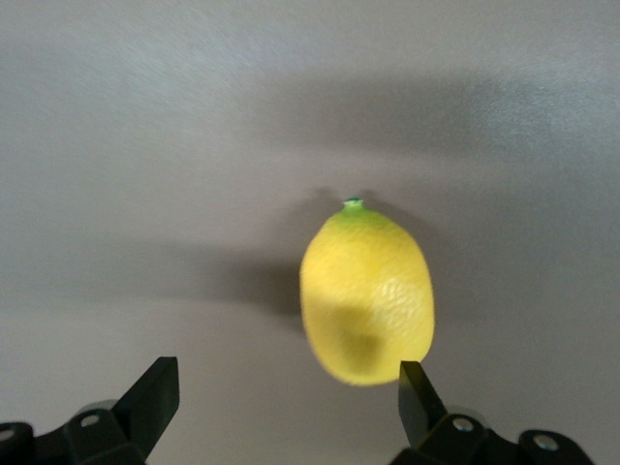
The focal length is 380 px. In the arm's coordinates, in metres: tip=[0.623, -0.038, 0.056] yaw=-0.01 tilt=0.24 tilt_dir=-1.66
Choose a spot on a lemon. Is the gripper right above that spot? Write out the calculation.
Lemon: at (364, 278)
Going straight down, the gripper lands at: (297, 308)
Error right in the picture ≈ 0.033 m
Error up in the picture ≈ 0.043 m
Picture right, in the arm's axes = (cos(yaw), sin(yaw)) = (cos(-0.01), sin(-0.01)) = (1.000, -0.010)
Picture up, in the arm's axes = (-sin(yaw), cos(yaw)) = (0.010, 1.000)
Move = error right * picture right + error up * picture up = 0.033 * (1.000, -0.010) + 0.043 * (0.010, 1.000) = (0.033, 0.043) m
Target = tip + move = (0.623, -0.038) + (0.033, 0.043) = (0.656, 0.005) m
Length of the move = sqrt(0.033^2 + 0.043^2) = 0.054 m
Lined up (within 0.02 m)? 0.054 >= 0.02, so no
